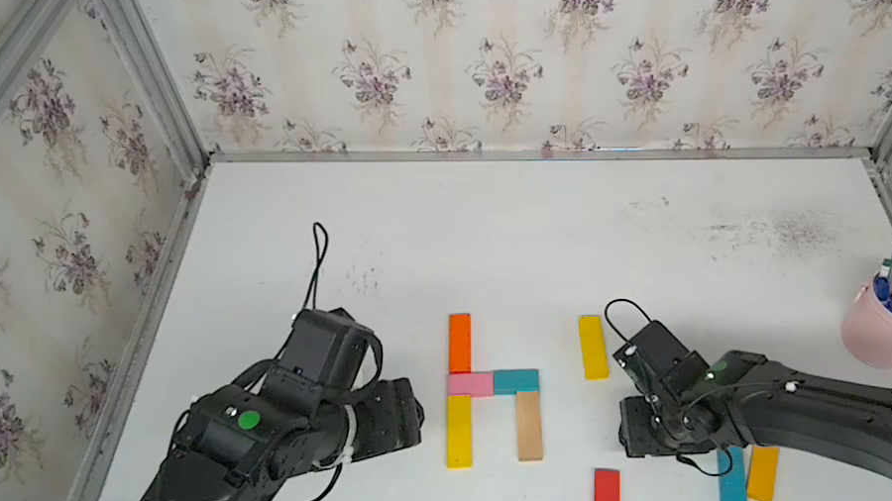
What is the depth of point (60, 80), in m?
0.918
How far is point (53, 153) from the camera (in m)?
0.905
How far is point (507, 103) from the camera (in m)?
1.199
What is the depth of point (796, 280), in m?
1.092
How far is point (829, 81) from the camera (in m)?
1.175
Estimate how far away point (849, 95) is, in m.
1.203
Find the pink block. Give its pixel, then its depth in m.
(458, 381), 0.968 m
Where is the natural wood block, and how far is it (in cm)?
(530, 413), 92.5 cm
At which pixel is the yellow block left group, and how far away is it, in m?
(460, 409), 0.933 m
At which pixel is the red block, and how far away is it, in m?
(606, 482), 0.869 m
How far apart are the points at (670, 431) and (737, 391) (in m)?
0.139
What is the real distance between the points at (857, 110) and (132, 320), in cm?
120.3
